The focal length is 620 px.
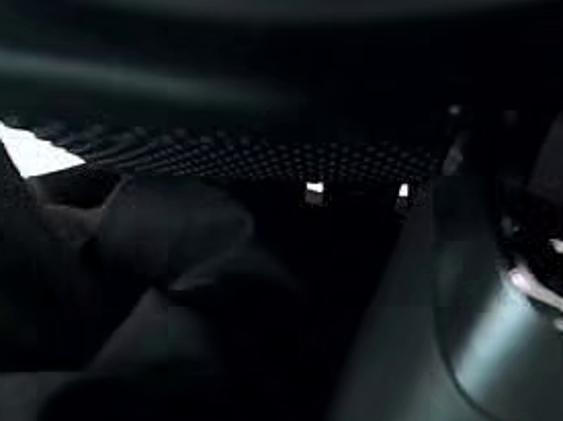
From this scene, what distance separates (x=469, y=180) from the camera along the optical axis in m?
0.063

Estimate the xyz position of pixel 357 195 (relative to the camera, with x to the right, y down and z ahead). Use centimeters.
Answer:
(1.2, -0.2, 9.6)

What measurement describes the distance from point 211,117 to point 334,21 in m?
0.019

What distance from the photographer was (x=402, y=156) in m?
0.079

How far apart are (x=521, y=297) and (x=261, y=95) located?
0.103 feet

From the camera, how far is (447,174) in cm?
6.7

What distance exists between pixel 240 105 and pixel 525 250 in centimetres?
3.2

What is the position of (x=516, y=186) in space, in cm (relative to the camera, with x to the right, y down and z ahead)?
(2.5, -0.2, 6.4)

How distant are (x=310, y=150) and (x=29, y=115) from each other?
0.032 meters

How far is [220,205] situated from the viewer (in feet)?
0.356

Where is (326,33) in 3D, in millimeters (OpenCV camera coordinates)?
(4, -15, 56)

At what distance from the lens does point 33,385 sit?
9.1 centimetres

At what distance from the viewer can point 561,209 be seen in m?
0.064

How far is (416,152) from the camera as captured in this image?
0.077 metres

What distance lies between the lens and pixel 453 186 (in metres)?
0.064

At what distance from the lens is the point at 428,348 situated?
0.197ft
